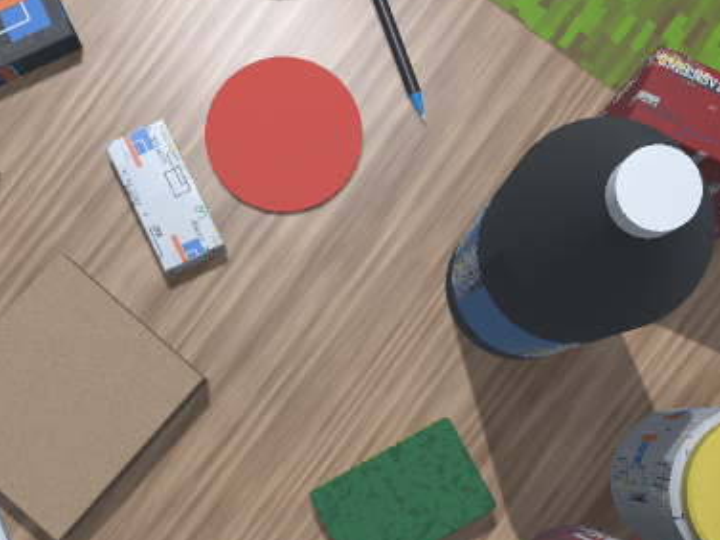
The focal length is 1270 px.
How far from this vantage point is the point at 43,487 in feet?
2.268

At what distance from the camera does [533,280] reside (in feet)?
1.646

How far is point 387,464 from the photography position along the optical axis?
0.704 metres

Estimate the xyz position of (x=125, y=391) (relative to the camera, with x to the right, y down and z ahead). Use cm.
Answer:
(-13.0, 6.7, 69.9)

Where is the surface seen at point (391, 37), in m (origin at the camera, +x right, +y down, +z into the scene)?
(0.019, -0.136, 0.752)

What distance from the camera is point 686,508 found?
586 mm

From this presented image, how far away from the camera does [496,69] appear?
2.490ft

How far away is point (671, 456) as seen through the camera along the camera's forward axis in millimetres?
611

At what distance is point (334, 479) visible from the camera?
70.3cm

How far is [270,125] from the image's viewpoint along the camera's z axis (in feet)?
2.451

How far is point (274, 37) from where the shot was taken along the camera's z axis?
0.758 meters
